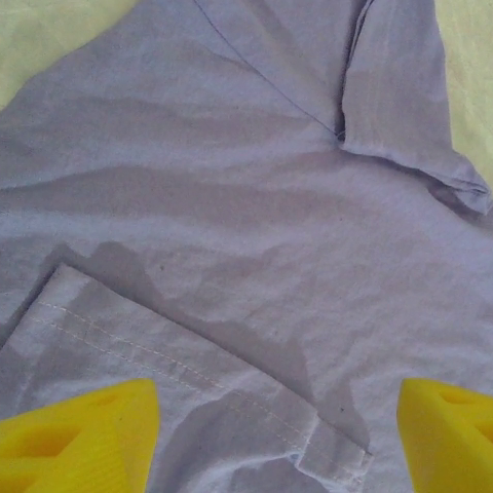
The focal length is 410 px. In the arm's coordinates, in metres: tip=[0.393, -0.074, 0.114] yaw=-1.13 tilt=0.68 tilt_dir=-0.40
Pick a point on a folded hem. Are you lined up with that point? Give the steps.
Folded hem: pixel (207, 370)
Spot straight below the gripper: (165, 326)
Gap right in the image: about 0.018 m
Gap up in the image: about -0.022 m
Image right, in the arm's axes = (cos(yaw), sin(yaw)) = (cos(-1.13), sin(-1.13)) = (0.427, -0.904)
Image up, in the arm's axes = (-sin(yaw), cos(yaw)) = (0.904, 0.427)
Move = gap right * image right + gap up * image up = 0.018 * (0.427, -0.904) + (-0.022) * (0.904, 0.427) = (-0.012, -0.026) m
New position = tip + move = (0.393, -0.074) + (-0.012, -0.026) = (0.381, -0.100) m
Length of the move = sqrt((-0.012)^2 + (-0.026)^2) = 0.029 m
Lined up (within 0.02 m)? 0.029 >= 0.02, so no
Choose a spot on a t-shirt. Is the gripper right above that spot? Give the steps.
T-shirt: pixel (261, 205)
Spot straight below the gripper: (165, 326)
Gap right in the image: about 0.046 m
Gap up in the image: about 0.052 m
Image right, in the arm's axes = (cos(yaw), sin(yaw)) = (cos(-1.13), sin(-1.13)) = (0.427, -0.904)
Image up, in the arm's axes = (-sin(yaw), cos(yaw)) = (0.904, 0.427)
Move = gap right * image right + gap up * image up = 0.046 * (0.427, -0.904) + 0.052 * (0.904, 0.427) = (0.067, -0.019) m
New position = tip + move = (0.393, -0.074) + (0.067, -0.019) = (0.460, -0.093) m
Length of the move = sqrt(0.067^2 + (-0.019)^2) = 0.070 m
Lined up (within 0.02 m)? 0.070 >= 0.02, so no
